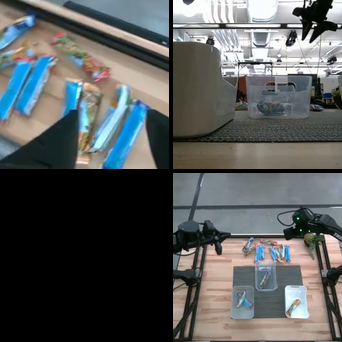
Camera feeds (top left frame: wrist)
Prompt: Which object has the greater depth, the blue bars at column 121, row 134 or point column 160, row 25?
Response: point column 160, row 25

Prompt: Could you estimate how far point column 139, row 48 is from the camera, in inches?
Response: 14.9 inches

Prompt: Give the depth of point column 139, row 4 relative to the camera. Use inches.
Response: 52.0 inches

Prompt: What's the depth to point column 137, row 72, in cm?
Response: 38.4 centimetres

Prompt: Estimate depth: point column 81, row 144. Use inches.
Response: 13.7 inches

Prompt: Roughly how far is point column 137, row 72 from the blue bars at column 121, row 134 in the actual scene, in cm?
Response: 11.7 centimetres

